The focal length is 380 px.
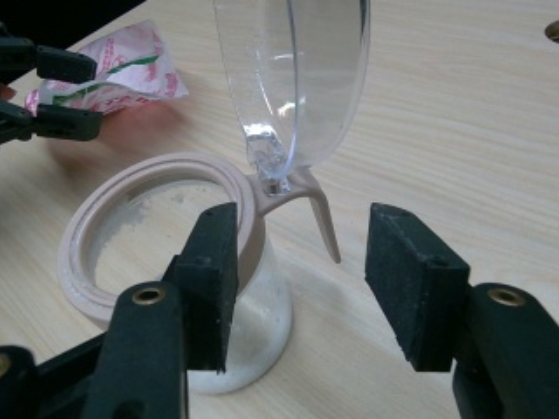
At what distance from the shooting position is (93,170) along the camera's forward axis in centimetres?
32.4

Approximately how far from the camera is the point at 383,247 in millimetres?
94

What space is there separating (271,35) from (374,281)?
0.097m

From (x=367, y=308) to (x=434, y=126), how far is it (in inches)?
6.05

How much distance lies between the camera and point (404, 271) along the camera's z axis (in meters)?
0.082

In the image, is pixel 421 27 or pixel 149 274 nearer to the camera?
pixel 149 274

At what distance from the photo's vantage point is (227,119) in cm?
33.5

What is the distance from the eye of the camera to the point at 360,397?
17.7cm

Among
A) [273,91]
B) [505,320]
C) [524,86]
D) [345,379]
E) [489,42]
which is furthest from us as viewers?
[489,42]

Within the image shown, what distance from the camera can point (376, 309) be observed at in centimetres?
20.2

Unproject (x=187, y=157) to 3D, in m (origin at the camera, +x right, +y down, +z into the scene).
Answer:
(-0.040, -0.022, 0.164)

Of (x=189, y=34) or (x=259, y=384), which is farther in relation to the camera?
(x=189, y=34)

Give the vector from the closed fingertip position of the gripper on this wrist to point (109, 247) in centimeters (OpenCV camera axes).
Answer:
(-7.8, 0.7, 4.5)

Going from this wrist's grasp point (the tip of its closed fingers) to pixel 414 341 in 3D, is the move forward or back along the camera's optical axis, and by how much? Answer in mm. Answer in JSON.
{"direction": "back", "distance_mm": 34}

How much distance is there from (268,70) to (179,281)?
0.322ft

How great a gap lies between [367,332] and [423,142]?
0.148m

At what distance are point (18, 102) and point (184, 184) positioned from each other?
0.387 meters

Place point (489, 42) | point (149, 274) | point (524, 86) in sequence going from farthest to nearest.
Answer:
point (489, 42), point (524, 86), point (149, 274)

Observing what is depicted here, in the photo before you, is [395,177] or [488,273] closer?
[488,273]

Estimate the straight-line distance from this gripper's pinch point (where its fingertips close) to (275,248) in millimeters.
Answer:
127

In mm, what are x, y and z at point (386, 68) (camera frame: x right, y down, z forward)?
(95, -125, 339)

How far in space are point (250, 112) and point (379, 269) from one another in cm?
7.9

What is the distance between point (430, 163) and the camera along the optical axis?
0.851 ft

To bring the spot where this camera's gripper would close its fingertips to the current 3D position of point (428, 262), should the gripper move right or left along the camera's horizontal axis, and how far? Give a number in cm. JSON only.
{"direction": "right", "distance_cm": 2.3}

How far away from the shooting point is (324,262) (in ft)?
0.739

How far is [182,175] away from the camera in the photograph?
16.7cm

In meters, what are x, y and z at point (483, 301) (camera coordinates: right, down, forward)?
(0.037, 0.017, 0.069)
